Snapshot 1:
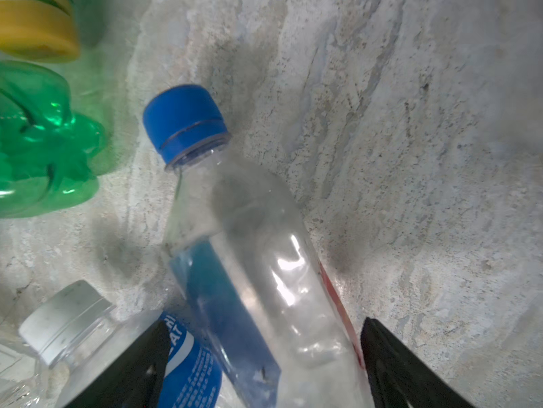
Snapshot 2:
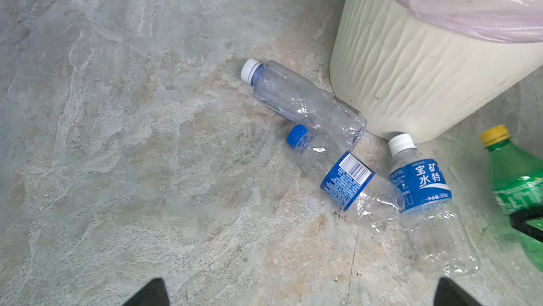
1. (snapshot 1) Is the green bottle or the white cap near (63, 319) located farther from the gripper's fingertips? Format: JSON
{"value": "green bottle"}
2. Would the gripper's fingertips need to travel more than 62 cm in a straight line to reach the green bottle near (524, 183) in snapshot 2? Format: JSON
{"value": false}
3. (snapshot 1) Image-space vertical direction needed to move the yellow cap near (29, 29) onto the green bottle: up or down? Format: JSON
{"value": "down"}
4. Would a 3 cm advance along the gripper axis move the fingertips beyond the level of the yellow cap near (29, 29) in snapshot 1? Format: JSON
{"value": false}
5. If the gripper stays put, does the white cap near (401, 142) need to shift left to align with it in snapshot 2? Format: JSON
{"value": true}
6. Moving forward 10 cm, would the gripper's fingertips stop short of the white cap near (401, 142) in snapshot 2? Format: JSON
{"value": true}
